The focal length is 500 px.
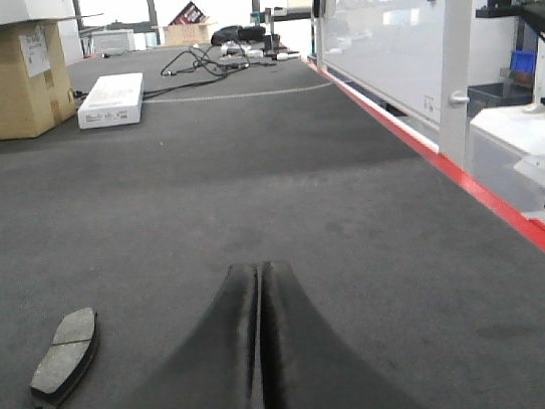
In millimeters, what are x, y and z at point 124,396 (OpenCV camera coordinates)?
(-106, 138, 367)

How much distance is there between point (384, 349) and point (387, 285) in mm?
88

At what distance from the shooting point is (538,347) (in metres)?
0.390

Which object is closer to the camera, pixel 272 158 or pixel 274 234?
pixel 274 234

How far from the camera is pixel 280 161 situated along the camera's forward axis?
2.758ft

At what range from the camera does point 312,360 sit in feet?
0.274

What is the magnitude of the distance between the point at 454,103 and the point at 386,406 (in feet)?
2.628

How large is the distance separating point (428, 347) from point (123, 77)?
1408 mm

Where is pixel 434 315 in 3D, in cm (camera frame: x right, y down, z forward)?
(13.6, 9.3, 43.2)

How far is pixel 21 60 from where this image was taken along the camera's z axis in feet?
3.476

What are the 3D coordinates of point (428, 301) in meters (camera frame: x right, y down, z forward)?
(0.136, 0.085, 0.448)

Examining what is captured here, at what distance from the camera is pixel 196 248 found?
1.854 ft

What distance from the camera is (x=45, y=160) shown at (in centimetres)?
94.7

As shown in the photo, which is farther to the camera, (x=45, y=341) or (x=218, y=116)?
(x=218, y=116)

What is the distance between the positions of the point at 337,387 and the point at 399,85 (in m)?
1.055

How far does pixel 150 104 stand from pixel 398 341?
1.160m

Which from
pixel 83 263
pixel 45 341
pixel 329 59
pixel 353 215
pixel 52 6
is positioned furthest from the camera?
pixel 329 59

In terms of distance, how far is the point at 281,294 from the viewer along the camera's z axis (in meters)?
0.108

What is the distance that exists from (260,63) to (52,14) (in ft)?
3.313

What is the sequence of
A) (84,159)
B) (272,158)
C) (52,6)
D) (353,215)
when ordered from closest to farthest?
(353,215), (272,158), (84,159), (52,6)

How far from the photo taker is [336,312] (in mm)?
442

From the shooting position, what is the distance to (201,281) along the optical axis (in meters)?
0.501

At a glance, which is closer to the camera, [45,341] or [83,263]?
[45,341]
